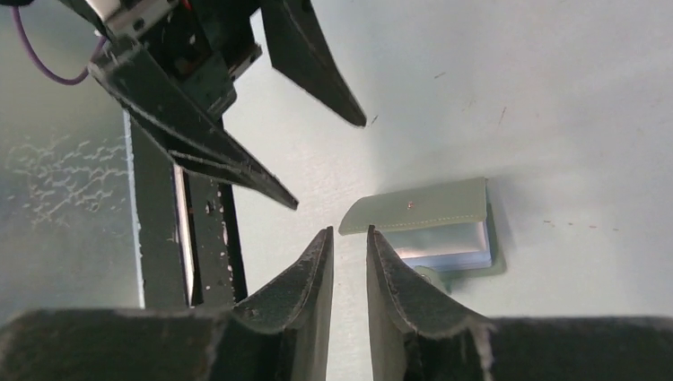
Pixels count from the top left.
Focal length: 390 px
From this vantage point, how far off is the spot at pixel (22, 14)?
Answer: I'd estimate 629 mm.
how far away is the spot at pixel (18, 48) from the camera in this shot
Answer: It's about 619 mm away.
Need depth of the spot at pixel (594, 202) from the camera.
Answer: 282 mm, roughly.
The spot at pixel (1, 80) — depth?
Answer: Looks like 623 mm.
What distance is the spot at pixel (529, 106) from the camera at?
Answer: About 311 mm.
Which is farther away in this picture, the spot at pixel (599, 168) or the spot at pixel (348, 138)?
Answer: Looks like the spot at pixel (348, 138).
